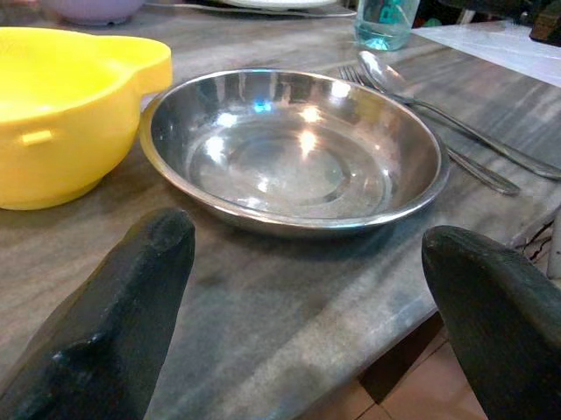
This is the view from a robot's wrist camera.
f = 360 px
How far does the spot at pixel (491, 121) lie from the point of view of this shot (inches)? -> That's 12.1 in.
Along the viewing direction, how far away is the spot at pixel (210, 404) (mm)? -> 114 mm, roughly.
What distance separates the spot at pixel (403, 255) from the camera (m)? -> Somewhere near 0.174 m.
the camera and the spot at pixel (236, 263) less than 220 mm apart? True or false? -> True
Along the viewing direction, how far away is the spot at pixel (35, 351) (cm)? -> Its depth is about 5.5 cm.
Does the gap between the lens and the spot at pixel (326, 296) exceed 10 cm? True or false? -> True
